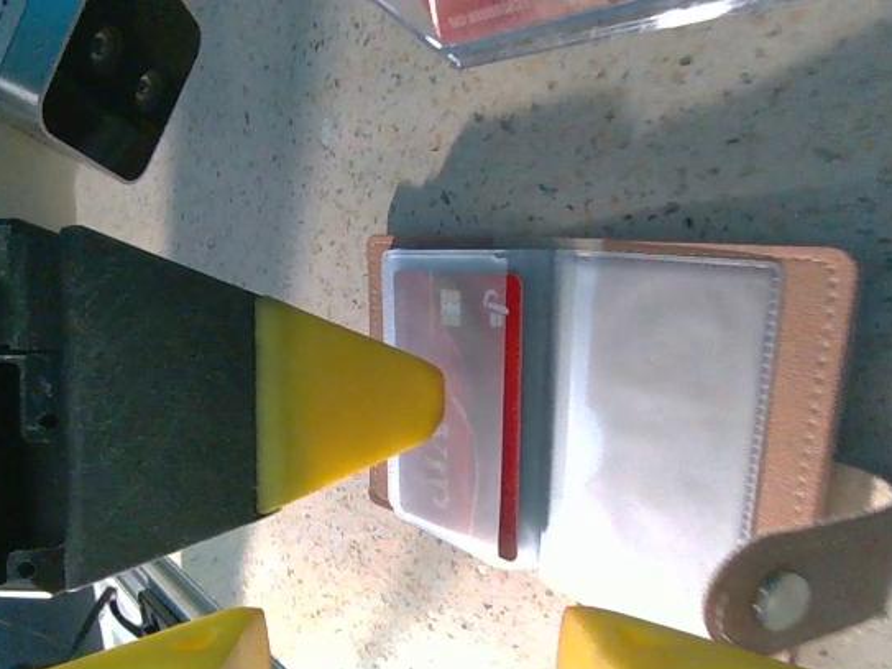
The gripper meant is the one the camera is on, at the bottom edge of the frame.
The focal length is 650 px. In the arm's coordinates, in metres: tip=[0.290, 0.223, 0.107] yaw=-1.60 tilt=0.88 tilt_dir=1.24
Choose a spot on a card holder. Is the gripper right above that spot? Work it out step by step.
Card holder: pixel (648, 413)
Where the gripper would land: (696, 493)
Offset right in the picture: about -0.013 m
Offset up in the picture: about 0.017 m
Picture right, in the arm's axes = (cos(yaw), sin(yaw)) = (cos(-1.60), sin(-1.60)) = (-0.029, -1.000)
Picture up, in the arm's axes = (-sin(yaw), cos(yaw)) = (1.000, -0.029)
Move = offset right * picture right + offset up * picture up = -0.013 * (-0.029, -1.000) + 0.017 * (1.000, -0.029) = (0.017, 0.013) m
New position = tip + move = (0.290, 0.223) + (0.017, 0.013) = (0.307, 0.236) m
Distance to move = sqrt(0.017^2 + 0.013^2) = 0.021 m
Lined up (within 0.02 m)? 0.021 >= 0.02, so no
